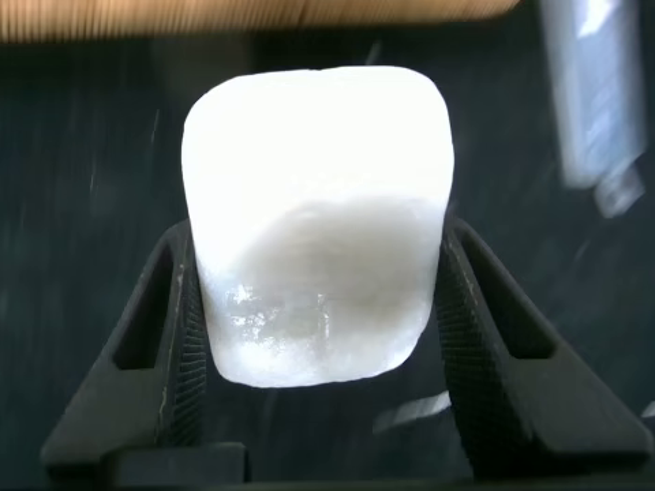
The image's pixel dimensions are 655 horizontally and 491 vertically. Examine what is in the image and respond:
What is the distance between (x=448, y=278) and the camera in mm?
103

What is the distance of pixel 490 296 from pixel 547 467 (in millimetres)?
36

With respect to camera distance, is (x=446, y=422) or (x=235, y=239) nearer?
(x=235, y=239)

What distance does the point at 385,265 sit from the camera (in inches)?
3.97

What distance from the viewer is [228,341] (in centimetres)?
10.5

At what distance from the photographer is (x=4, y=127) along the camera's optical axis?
0.561 ft

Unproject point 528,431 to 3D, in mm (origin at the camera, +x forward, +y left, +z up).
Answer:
(69, -29, -28)

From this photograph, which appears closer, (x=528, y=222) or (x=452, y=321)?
(x=452, y=321)

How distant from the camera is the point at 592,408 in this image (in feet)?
0.235

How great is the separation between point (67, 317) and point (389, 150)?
0.570 feet

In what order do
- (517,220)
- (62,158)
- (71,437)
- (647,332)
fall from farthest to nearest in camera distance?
(647,332) → (517,220) → (62,158) → (71,437)

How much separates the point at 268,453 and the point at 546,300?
0.192 metres

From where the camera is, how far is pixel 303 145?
8.8 cm

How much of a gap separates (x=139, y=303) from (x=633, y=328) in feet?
1.112

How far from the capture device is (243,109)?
0.282ft

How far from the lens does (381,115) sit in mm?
90

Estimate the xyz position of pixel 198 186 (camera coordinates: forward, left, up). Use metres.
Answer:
(0.091, 0.027, 0.013)
